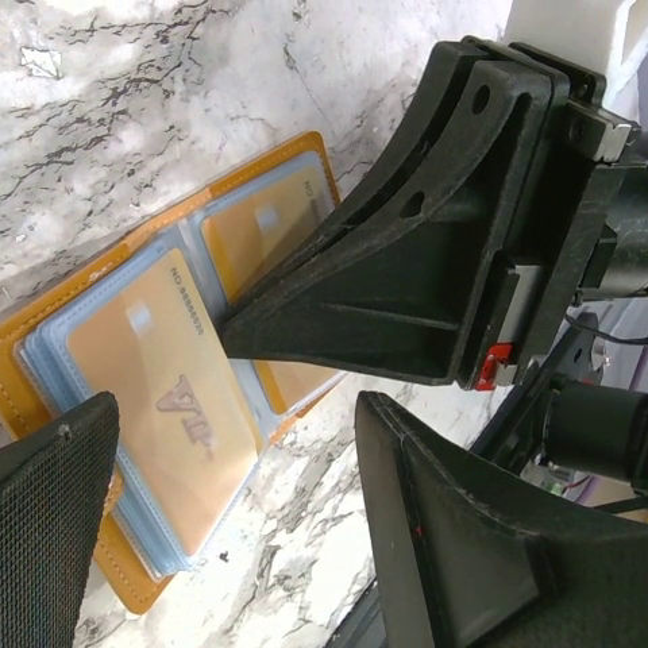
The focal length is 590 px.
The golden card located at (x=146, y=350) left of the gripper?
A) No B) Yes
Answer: B
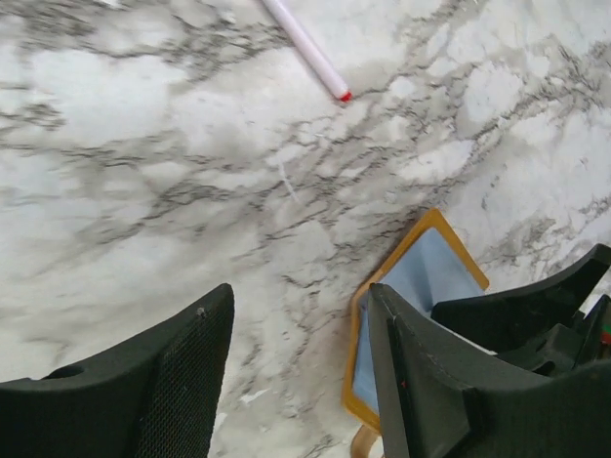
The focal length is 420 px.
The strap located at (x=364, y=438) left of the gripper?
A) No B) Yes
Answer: A
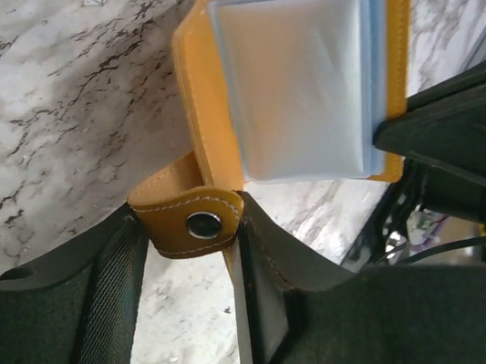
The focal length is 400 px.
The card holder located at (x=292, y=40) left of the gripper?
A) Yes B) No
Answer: B
